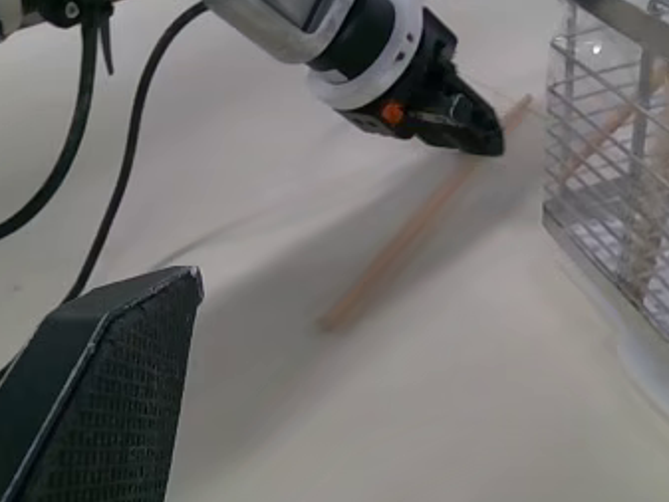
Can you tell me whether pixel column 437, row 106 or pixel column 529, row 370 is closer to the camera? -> pixel column 529, row 370
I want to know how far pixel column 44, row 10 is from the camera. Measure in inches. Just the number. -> 10.6
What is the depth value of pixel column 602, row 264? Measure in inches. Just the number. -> 13.3
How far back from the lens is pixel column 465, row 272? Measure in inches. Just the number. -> 14.2
